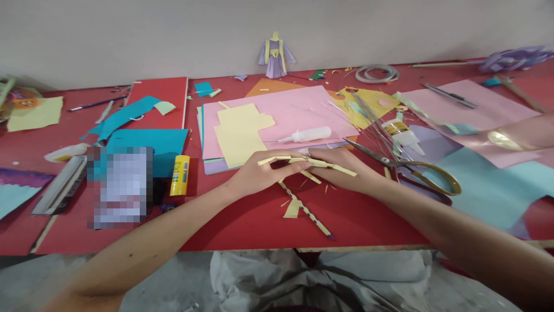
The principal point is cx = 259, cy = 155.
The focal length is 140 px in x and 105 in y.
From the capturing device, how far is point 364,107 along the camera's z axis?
32.0 cm

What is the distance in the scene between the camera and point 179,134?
1.019 ft

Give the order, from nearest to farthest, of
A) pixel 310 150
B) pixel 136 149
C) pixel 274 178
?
pixel 274 178
pixel 310 150
pixel 136 149

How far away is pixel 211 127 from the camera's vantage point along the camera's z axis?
31.8cm

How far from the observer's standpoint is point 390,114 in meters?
0.309

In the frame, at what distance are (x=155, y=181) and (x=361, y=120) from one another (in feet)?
1.517

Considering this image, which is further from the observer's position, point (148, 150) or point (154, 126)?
point (154, 126)

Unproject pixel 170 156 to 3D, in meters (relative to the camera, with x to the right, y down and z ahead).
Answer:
(-0.187, 0.004, 0.285)

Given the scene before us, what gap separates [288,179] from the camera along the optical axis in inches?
9.74

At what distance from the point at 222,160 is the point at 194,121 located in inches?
6.37

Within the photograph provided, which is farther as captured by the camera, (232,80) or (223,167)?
(232,80)

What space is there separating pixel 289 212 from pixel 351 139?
0.750ft

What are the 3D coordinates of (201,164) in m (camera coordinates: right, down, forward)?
(-0.121, 0.025, 0.279)

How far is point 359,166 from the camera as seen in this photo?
0.184 metres

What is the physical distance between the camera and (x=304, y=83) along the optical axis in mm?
374

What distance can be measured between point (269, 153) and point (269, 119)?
0.158m

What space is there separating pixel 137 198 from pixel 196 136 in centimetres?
19.1

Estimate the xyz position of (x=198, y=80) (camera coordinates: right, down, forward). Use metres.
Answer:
(-0.184, -0.298, 0.409)

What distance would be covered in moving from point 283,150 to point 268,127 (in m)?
0.131

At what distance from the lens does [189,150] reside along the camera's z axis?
299 mm

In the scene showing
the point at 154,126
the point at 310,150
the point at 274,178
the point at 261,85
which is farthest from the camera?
the point at 261,85

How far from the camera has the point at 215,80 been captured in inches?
15.89

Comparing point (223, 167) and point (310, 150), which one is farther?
point (223, 167)
